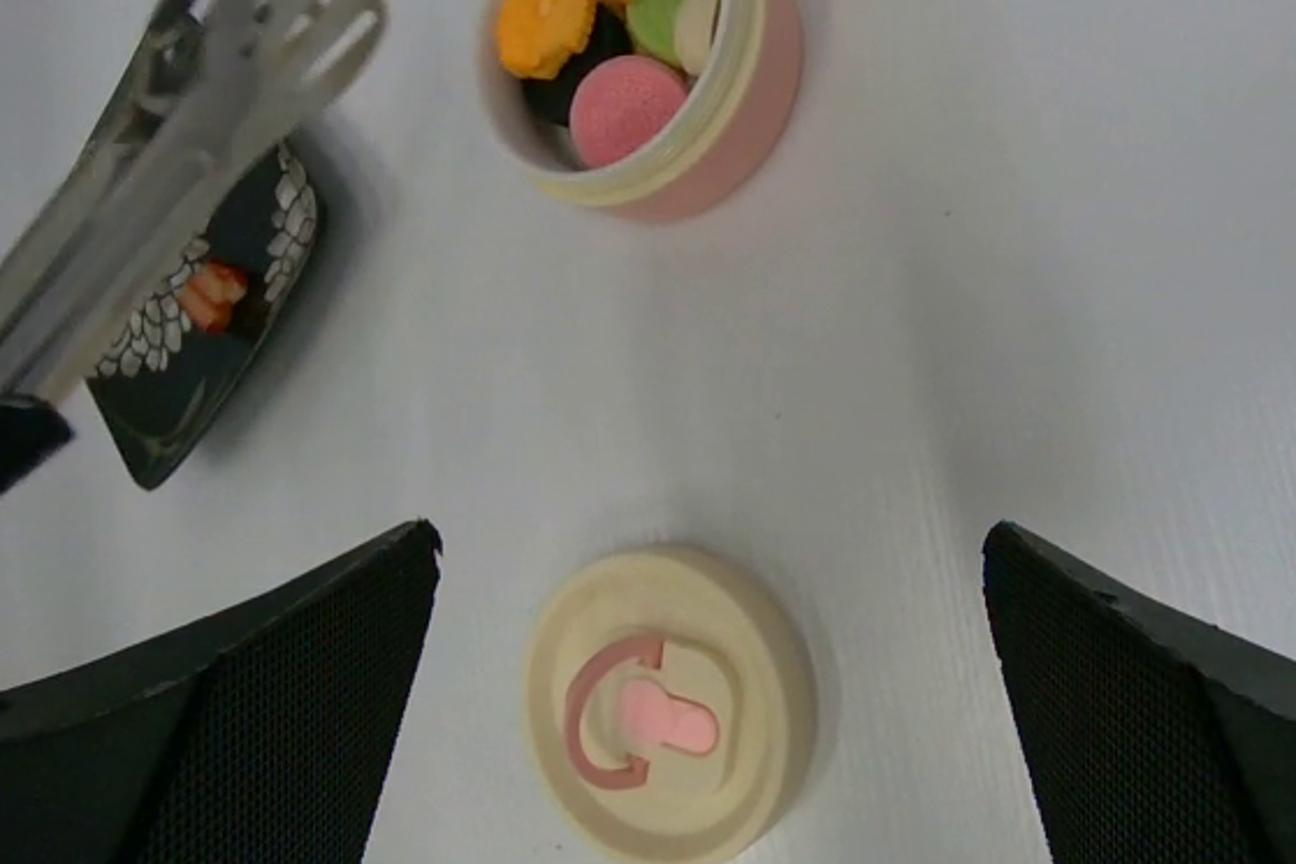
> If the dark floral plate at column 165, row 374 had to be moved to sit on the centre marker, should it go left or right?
right
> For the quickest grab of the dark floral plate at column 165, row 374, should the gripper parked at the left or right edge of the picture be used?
left
